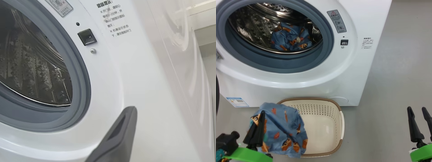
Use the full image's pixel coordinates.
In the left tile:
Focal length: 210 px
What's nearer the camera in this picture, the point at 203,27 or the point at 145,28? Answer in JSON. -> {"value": "point at 145,28"}
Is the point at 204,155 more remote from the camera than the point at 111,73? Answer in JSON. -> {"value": true}
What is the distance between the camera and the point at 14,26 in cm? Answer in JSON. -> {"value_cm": 82.1}
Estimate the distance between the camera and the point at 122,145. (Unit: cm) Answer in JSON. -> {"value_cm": 8.4}
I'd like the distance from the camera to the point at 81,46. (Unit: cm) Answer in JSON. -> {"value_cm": 35.7}
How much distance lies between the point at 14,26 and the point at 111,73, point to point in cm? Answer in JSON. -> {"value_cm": 58.0}
